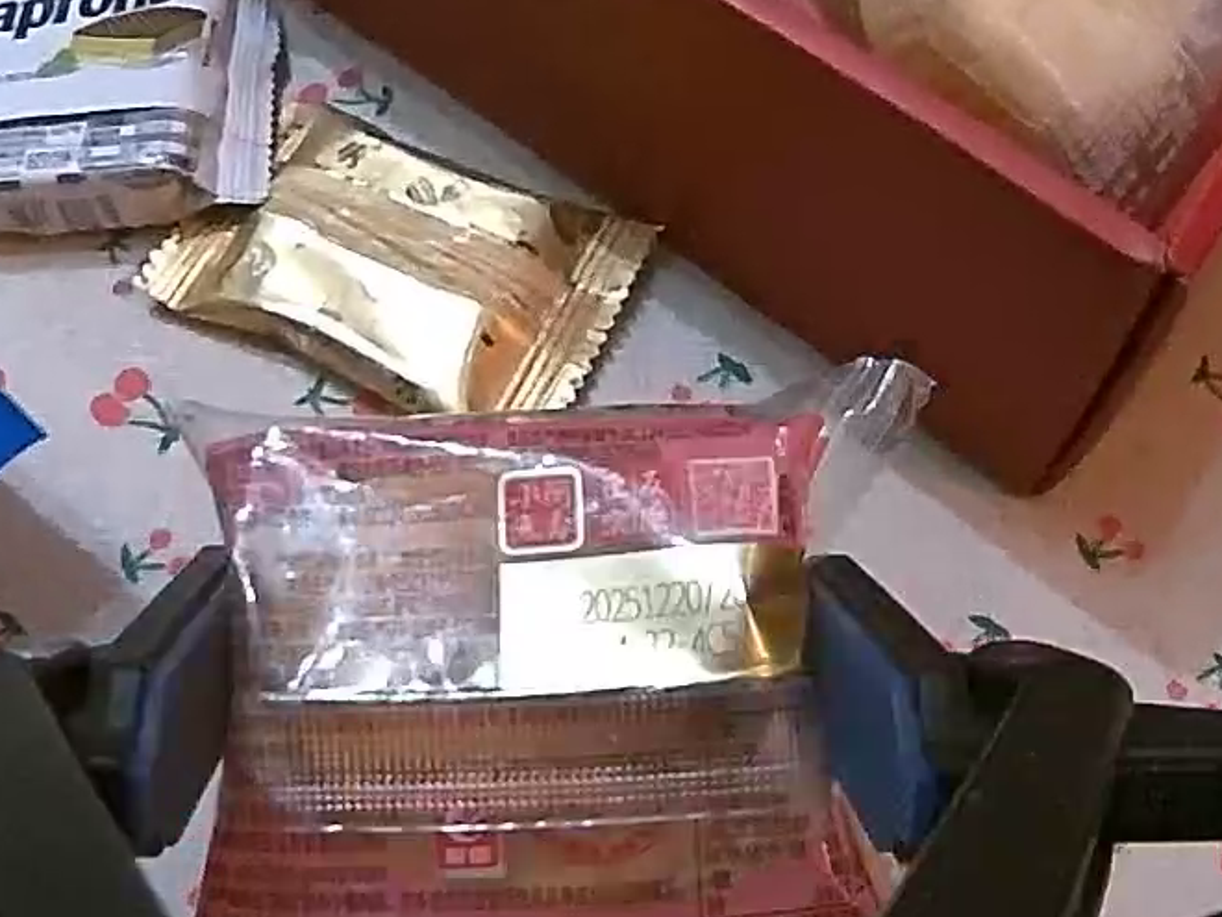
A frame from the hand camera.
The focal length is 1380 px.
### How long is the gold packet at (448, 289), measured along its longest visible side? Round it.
3 inches

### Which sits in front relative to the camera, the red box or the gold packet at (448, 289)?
the red box

